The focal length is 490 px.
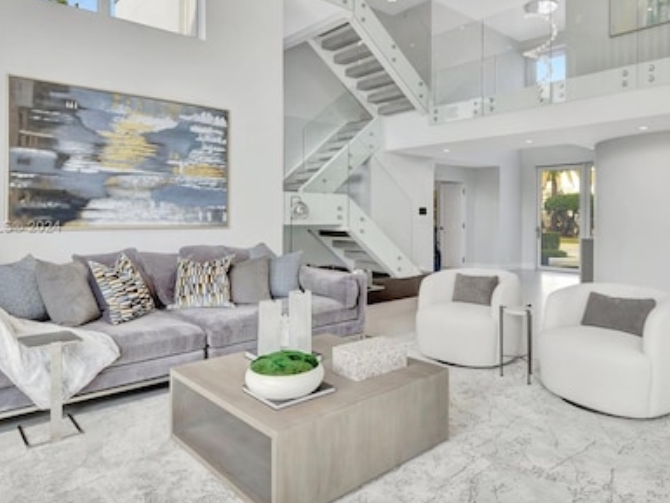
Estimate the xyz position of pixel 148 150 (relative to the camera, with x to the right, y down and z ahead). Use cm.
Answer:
(-169, -95, 480)

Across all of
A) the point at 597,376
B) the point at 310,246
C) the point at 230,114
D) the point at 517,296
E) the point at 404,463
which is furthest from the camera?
the point at 310,246

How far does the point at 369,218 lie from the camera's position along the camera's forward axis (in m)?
7.55

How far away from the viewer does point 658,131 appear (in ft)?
18.9

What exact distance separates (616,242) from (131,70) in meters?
6.16

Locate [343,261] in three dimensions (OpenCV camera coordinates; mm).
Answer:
(189, 162, 8396)

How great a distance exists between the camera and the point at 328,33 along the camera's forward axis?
7.46 meters

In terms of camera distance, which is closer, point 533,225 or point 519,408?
point 519,408

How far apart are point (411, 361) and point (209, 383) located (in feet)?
3.47

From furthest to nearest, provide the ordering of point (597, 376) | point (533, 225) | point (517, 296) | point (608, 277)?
1. point (533, 225)
2. point (608, 277)
3. point (517, 296)
4. point (597, 376)

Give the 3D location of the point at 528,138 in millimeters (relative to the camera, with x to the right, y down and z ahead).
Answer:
(2686, -1568, 6501)

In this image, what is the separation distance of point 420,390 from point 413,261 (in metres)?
6.14

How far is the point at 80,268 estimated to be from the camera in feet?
13.0

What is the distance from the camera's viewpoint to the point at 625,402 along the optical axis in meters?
2.81

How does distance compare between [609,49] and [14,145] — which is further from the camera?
[609,49]

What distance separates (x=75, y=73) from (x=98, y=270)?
1.75 metres

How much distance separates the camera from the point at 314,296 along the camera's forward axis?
4.80 meters

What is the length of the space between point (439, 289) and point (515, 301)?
2.44 feet

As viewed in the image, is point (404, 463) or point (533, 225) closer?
point (404, 463)

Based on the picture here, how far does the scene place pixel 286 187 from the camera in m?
6.81

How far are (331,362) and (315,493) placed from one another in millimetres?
776

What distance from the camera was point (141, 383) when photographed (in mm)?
3560

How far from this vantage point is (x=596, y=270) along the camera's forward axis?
675 centimetres
